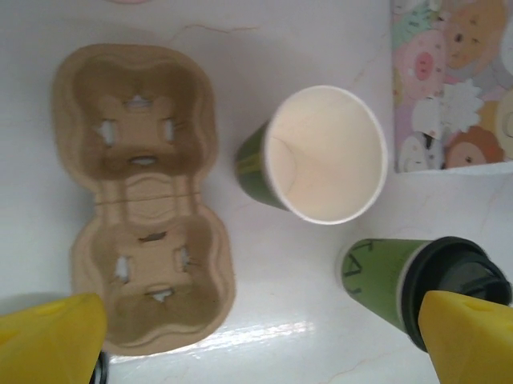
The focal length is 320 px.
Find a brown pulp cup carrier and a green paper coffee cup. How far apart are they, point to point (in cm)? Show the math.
Brown pulp cup carrier: pixel (134, 104), depth ≈ 25.3 cm
Green paper coffee cup: pixel (389, 275), depth ≈ 24.3 cm
Difference in the image plane ≈ 24.3 cm
Depth difference = 25.3 − 24.3 = 1.0 cm
Total distance = √(difference in the image plane² + depth difference²) = √(24.3² + 1.0²) = 24.3 cm
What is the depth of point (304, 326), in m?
0.31
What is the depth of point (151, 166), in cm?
24.0
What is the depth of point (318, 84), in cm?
32.3
